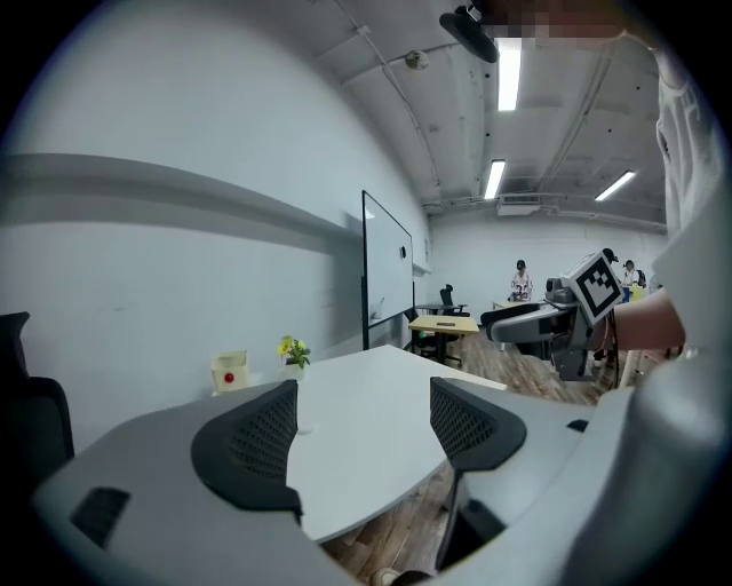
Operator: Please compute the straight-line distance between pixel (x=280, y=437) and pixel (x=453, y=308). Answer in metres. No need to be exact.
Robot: 3.6 m
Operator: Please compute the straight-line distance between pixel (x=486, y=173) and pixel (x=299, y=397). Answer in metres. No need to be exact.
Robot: 4.2 m
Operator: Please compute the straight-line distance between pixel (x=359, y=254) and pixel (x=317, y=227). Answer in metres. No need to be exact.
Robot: 0.6 m
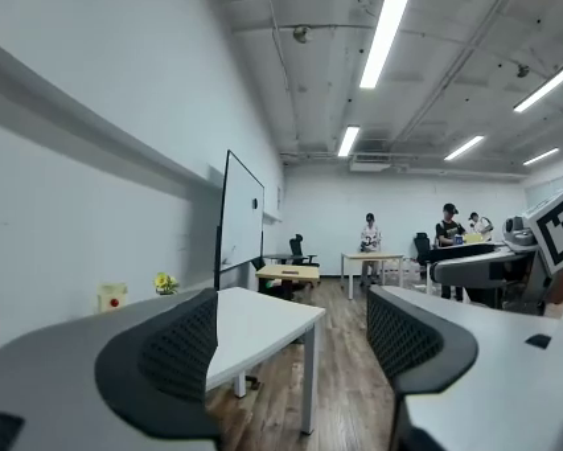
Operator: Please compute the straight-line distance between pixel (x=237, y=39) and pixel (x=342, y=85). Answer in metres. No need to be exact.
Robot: 1.7 m
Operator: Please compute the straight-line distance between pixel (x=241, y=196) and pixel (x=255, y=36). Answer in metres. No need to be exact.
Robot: 1.8 m
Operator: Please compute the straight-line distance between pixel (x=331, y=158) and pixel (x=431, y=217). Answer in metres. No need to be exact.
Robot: 3.2 m
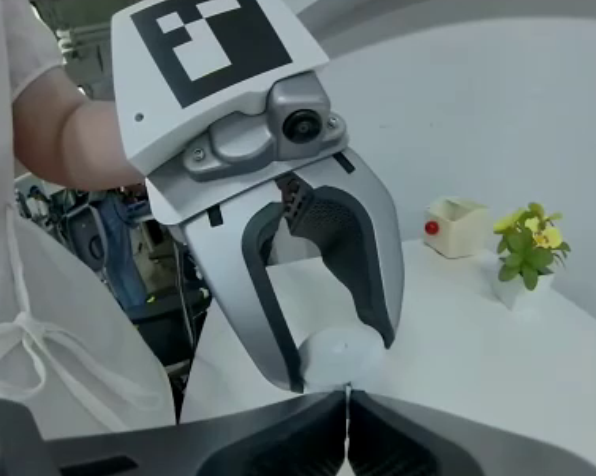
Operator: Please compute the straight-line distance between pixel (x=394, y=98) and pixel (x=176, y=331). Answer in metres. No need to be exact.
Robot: 1.0 m
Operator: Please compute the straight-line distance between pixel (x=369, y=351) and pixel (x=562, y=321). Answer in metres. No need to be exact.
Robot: 0.4 m
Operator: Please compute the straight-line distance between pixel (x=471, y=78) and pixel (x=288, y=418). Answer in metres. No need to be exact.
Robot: 0.8 m
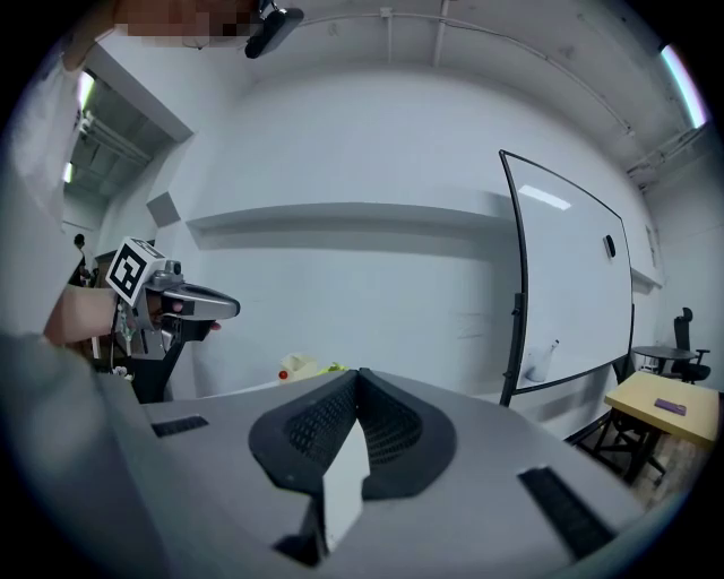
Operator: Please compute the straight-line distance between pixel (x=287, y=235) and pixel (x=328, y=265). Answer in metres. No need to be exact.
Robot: 0.3 m
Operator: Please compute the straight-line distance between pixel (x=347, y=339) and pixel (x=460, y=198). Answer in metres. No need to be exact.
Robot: 0.8 m
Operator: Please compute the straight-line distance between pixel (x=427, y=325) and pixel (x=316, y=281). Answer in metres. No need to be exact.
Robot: 0.6 m
